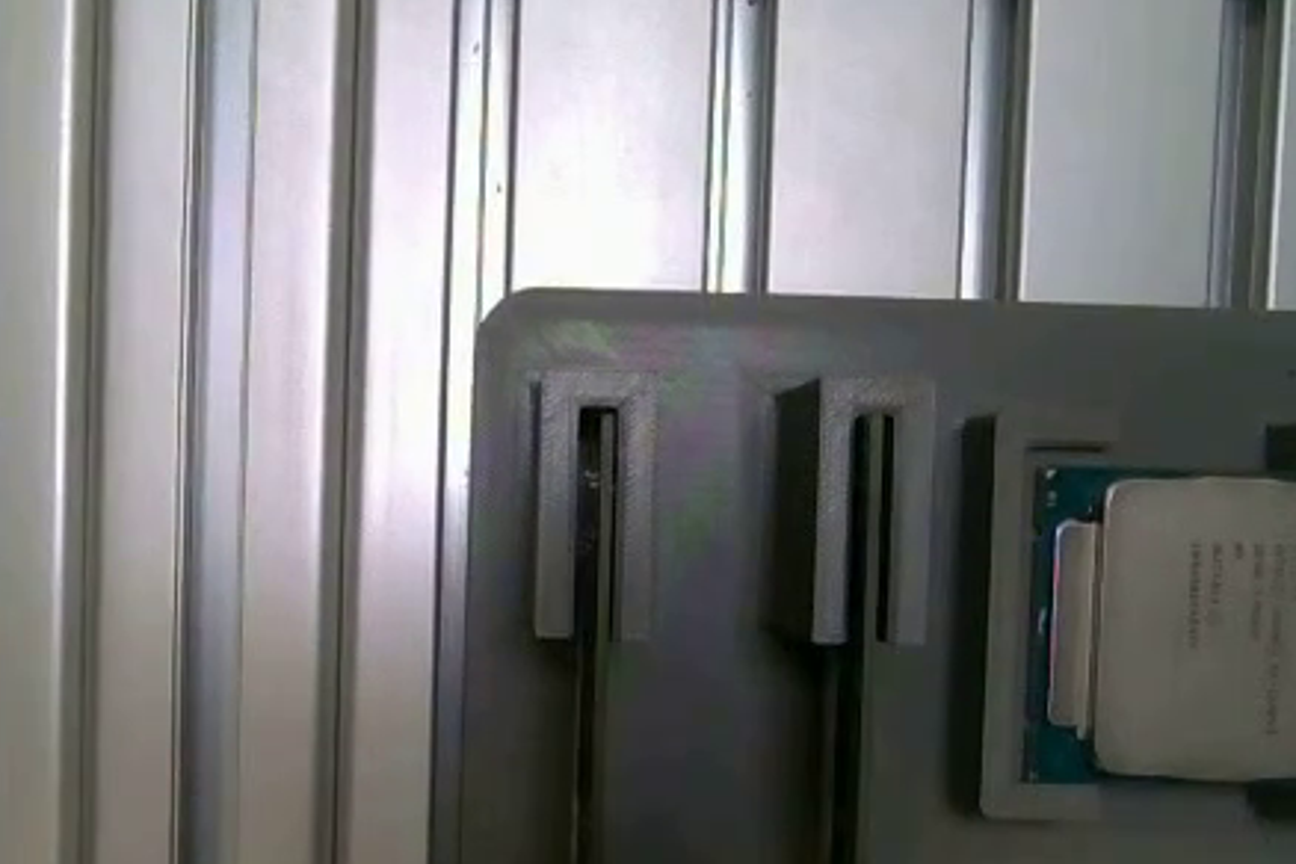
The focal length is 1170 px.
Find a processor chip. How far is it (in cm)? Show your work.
Pixel: (1217, 605)
Endpoints: (1211, 779), (1220, 477)
Span in pixels = √((1220 - 1211)² + (779 - 477)²) = 302 px
Real span ≈ 4.2 cm
Distance = focal length × real span / span in pixels = 1170 × 4.2 / 302 = 16.3 cm
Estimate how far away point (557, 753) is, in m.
0.175
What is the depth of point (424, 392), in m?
0.180
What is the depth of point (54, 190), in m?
0.178
